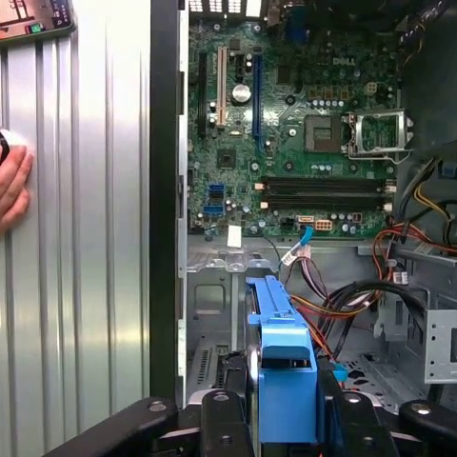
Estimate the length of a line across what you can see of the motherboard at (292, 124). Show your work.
Physical size ≈ 22.4 cm
Edge pixels: (291, 234), (294, 36)
Size in the image = √((294 − 291)² + (234 − 36)²) = 198 px
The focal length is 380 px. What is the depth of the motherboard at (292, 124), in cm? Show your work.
Depth = focal length × physical size / size in the image = 380 × 22.4 / 198 = 43.0 cm
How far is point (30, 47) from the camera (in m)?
0.428
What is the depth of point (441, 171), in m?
0.449
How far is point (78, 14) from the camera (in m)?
0.428
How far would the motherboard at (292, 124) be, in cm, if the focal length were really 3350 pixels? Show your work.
Depth = focal length × physical size / size in the image = 3350 × 22.4 / 198 = 379.0 cm
